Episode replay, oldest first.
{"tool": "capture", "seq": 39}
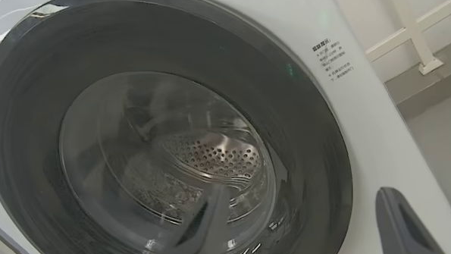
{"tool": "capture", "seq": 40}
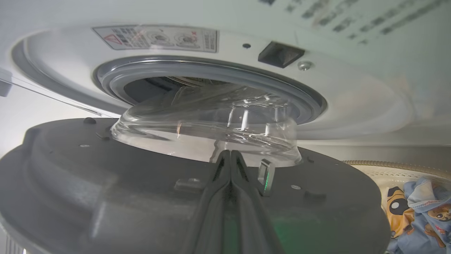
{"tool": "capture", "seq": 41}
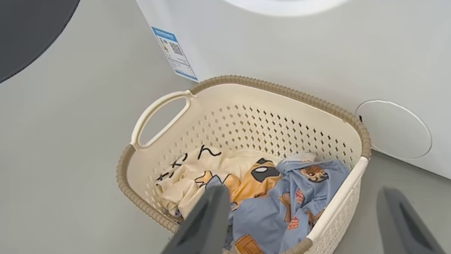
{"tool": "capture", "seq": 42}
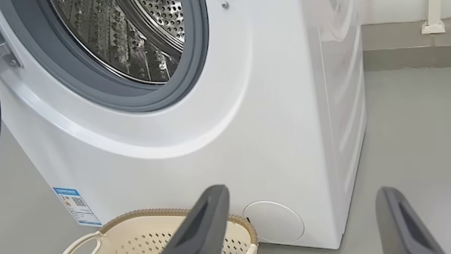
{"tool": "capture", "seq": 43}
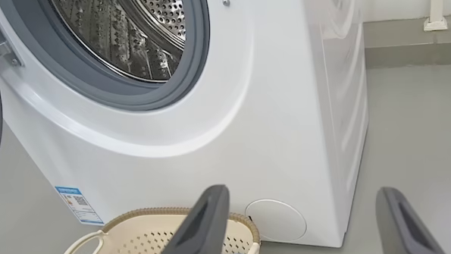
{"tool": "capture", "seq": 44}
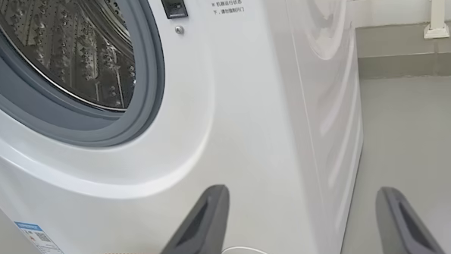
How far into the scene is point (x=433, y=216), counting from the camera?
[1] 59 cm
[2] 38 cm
1
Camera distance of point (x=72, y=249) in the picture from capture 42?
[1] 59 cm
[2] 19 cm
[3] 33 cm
1
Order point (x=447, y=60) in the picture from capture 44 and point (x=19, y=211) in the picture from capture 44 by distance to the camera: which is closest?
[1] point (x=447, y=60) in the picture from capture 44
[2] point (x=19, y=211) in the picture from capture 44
2
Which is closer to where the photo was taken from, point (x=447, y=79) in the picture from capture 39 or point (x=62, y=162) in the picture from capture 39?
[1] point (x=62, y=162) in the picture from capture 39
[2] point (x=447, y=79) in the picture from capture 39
1
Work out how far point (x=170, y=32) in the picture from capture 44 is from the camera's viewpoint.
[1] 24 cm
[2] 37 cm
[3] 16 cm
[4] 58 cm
2
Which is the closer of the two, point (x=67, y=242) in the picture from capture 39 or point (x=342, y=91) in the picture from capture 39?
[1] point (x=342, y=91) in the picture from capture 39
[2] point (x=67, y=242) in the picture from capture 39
1
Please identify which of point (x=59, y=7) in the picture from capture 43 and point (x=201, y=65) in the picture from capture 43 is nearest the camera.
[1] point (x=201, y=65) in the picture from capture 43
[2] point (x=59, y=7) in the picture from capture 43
1
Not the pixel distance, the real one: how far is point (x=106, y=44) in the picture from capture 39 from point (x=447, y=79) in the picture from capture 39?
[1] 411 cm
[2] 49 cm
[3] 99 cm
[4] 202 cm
3
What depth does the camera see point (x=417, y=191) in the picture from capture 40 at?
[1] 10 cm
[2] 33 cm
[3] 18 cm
2
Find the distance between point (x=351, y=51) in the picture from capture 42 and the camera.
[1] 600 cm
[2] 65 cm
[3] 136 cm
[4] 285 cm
2
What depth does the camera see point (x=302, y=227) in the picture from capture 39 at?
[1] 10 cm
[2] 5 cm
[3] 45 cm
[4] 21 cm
3
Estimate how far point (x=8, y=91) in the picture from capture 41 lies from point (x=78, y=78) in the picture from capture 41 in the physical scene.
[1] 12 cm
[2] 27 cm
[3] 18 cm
3
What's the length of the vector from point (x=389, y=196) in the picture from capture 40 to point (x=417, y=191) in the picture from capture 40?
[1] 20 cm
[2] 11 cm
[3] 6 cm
3
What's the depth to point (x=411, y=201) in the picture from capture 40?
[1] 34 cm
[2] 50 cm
1
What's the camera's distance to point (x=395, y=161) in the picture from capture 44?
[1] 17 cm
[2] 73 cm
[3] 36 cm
2
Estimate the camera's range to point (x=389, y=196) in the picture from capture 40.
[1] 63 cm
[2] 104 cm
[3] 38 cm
3
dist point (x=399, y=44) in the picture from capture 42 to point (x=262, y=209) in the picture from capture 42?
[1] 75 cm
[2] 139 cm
1
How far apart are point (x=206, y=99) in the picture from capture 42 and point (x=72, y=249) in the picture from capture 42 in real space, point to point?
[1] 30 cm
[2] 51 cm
1
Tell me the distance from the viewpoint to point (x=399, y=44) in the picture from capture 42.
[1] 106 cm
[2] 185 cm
1
